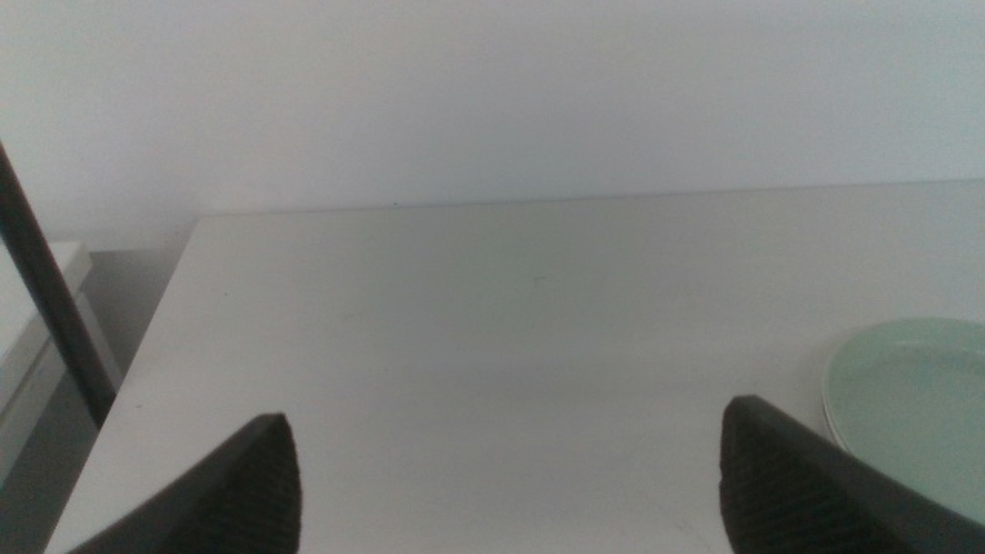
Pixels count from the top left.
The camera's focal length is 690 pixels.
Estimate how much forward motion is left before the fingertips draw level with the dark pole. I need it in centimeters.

Close to 26.5 cm.

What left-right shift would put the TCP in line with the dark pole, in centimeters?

For the dark pole: 25.6 cm to the left.

